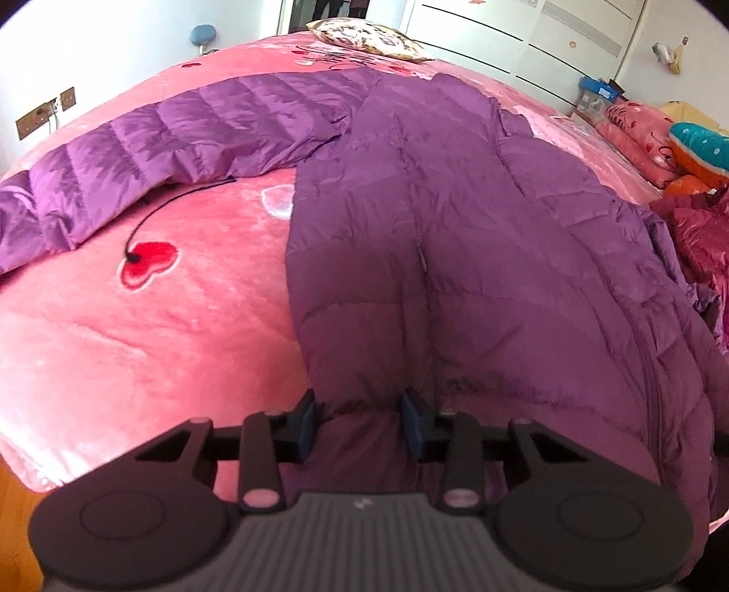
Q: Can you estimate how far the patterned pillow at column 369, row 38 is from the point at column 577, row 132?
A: 75.6 centimetres
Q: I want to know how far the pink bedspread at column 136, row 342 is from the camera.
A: 15.4 centimetres
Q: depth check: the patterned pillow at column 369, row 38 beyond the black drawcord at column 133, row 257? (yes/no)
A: yes
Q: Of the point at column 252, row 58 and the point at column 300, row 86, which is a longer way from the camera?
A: the point at column 252, row 58
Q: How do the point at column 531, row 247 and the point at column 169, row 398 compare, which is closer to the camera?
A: the point at column 169, row 398
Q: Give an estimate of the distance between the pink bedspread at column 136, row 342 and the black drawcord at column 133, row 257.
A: 7.0 centimetres
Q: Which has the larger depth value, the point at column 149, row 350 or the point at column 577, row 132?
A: the point at column 577, row 132
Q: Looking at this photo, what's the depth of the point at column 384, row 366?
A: 15.2 centimetres
